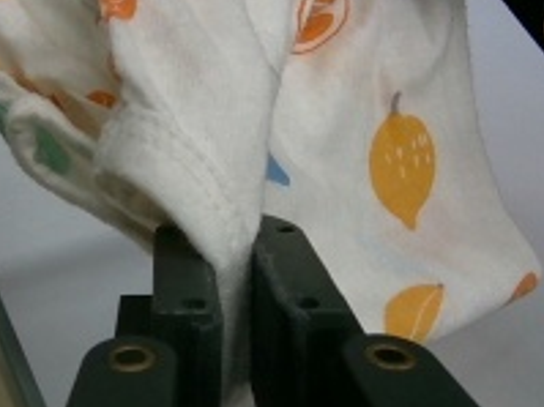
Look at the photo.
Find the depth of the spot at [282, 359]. ~3.1 in.
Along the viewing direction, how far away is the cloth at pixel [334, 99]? ~6.4 in.
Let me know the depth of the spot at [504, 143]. ~20.8 in.
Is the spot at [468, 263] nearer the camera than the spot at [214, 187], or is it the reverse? The spot at [214, 187].
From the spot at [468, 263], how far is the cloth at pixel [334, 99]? ~2.5 in.
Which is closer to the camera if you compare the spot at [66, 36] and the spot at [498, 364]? The spot at [66, 36].
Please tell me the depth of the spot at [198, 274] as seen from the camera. ~3.4 in.
